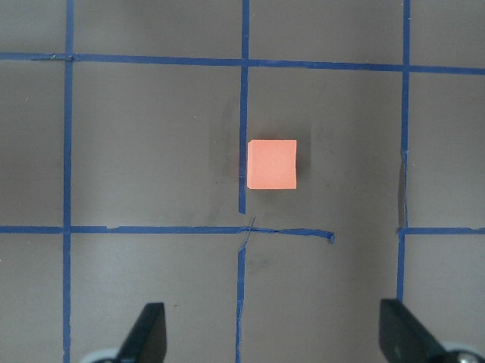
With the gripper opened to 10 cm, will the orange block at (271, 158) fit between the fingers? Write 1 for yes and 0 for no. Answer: 1
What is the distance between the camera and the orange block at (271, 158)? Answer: Maybe 44.8 cm.
